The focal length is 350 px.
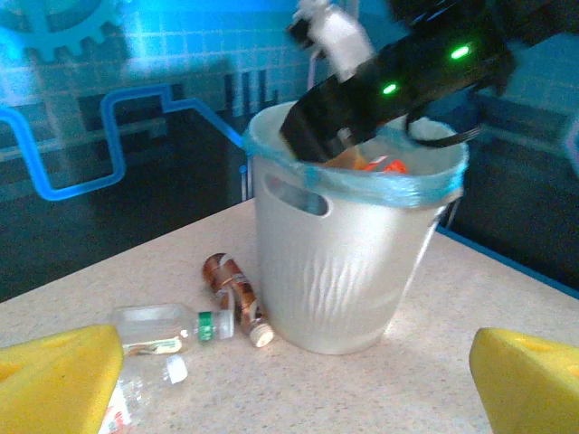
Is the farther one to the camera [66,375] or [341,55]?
[341,55]

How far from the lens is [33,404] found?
0.213 ft

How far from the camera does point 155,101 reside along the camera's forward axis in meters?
0.595

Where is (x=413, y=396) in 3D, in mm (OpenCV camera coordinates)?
(166, 240, 466)

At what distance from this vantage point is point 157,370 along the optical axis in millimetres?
473

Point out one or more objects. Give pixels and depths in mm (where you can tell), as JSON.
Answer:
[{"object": "bin", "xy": [344, 271], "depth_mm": 406}, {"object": "clear green-banded bottle", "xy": [167, 327]}, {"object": "brown bottle", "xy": [233, 287], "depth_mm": 541}]

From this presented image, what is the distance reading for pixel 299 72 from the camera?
2.630ft

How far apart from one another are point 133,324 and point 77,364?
44.0 centimetres

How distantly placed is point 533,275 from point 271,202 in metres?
0.601

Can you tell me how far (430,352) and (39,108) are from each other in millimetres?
662

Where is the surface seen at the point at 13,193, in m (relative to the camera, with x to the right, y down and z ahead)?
(-0.399, -0.034, 0.503)

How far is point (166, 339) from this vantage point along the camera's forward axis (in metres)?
0.465

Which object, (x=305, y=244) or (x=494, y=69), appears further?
(x=305, y=244)

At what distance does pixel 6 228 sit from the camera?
516 mm

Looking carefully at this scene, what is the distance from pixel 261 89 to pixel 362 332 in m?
0.528

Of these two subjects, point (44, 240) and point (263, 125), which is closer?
point (263, 125)

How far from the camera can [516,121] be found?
25.46 inches

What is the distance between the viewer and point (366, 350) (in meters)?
0.523
